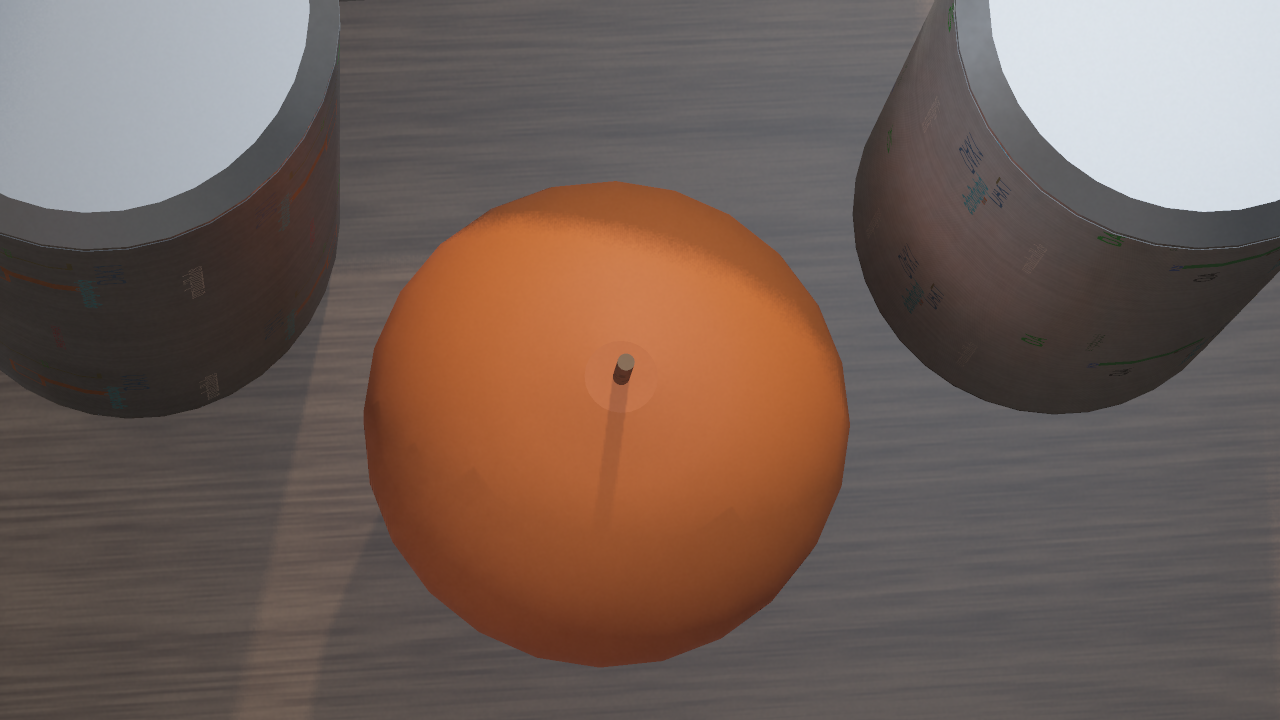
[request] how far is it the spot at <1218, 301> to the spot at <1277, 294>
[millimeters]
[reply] 86
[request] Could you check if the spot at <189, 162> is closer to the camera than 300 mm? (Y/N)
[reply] N
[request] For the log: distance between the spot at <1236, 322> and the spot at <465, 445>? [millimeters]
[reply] 148
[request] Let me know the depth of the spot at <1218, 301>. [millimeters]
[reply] 591
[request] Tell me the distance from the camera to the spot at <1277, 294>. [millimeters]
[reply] 674
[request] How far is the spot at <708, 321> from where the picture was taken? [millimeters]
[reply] 597
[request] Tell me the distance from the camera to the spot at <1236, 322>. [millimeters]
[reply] 672
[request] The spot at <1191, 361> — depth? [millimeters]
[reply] 670
